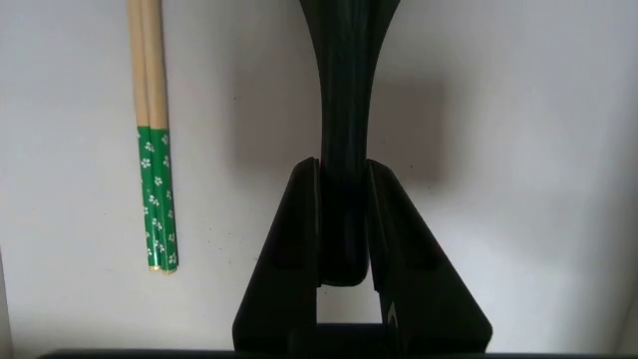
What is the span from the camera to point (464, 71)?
155mm

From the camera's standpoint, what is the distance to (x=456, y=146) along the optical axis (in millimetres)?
164

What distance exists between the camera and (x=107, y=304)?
0.190 meters

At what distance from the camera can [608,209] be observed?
6.51 inches

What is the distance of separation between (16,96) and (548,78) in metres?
0.262

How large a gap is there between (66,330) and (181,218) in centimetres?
10.5

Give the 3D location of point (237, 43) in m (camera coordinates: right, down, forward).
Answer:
(-0.038, -0.065, 0.156)

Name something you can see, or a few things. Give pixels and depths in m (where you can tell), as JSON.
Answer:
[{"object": "chopsticks", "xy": [152, 130], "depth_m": 0.158}, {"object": "black spoon", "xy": [342, 120]}]

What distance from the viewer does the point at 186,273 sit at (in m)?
0.183

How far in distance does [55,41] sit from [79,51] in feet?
0.038

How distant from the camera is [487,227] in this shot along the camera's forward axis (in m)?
0.173

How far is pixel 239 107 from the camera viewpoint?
6.40 inches

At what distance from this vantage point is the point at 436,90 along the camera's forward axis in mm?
157

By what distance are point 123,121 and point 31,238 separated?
0.286ft

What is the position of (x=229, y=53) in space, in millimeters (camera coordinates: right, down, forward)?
(-42, -61, 157)
